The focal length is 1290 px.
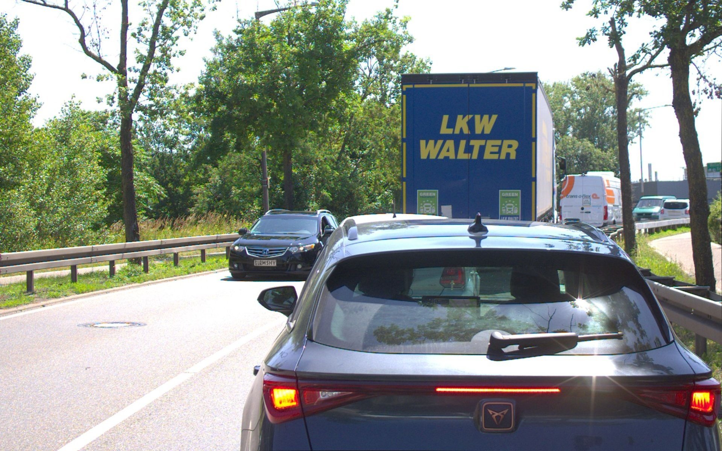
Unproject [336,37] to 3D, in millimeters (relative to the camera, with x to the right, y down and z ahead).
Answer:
(-670, -5572, 39320)

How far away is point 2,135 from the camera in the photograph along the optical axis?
2963 centimetres

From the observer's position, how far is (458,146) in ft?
79.2

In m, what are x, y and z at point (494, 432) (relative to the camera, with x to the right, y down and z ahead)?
(0.41, 0.64, 3.89)

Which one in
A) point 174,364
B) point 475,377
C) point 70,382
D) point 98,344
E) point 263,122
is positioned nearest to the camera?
point 475,377

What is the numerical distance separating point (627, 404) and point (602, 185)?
47885 millimetres

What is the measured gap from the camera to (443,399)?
3.90 metres

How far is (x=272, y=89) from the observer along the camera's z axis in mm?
37788

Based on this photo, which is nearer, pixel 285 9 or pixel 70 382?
pixel 70 382

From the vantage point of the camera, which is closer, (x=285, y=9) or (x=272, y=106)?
(x=272, y=106)

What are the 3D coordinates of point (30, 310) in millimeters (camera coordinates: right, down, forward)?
(-4606, 1245, 18076)

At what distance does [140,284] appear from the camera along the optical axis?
23562 millimetres

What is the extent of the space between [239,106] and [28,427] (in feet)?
101

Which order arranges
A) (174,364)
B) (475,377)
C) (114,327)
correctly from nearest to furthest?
1. (475,377)
2. (174,364)
3. (114,327)

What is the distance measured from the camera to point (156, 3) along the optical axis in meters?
27.5

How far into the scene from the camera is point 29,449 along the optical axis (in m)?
8.00

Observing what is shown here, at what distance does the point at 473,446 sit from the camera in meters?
3.91

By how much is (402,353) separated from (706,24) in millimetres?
12083

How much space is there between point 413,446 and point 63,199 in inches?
1307

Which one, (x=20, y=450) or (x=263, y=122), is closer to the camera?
(x=20, y=450)

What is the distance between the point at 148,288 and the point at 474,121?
6.74 meters

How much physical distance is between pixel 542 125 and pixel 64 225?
1771 centimetres

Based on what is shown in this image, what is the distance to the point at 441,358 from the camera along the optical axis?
160 inches
